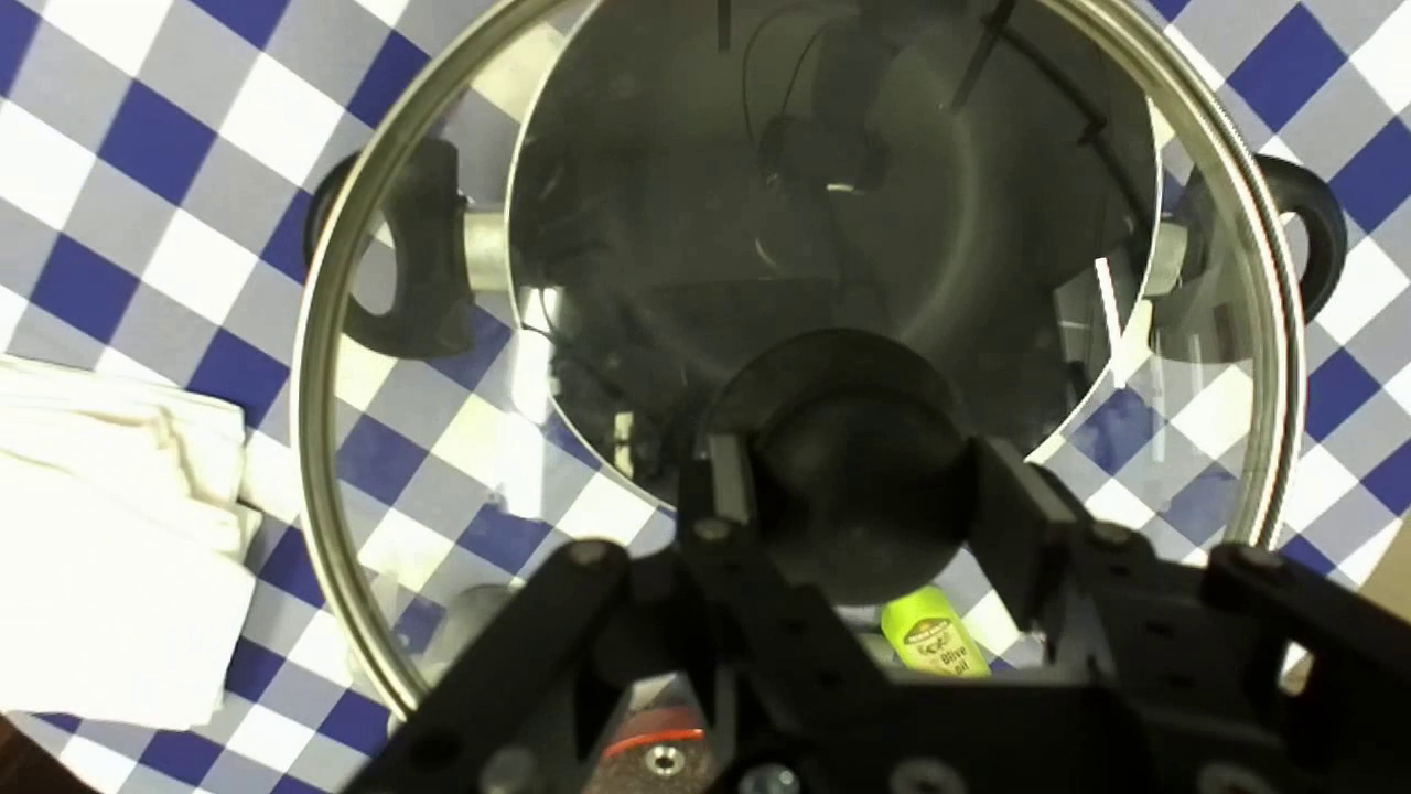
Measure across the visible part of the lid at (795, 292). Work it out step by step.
Physical span ≈ 23.4 cm
Endpoints: (297, 388), (1272, 202)
Apparent span = √((1272 − 297)² + (388 − 202)²) = 993 px
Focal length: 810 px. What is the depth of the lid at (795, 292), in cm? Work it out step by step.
Distance from the camera = focal length × physical span ÷ apparent span = 810 × 23.4 ÷ 993 = 19.1 cm
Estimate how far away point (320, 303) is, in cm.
18.8
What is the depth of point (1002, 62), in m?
0.194
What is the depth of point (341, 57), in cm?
36.5
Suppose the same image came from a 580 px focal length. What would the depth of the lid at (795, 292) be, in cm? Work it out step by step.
Distance from the camera = focal length × physical span ÷ apparent span = 580 × 23.4 ÷ 993 = 13.7 cm
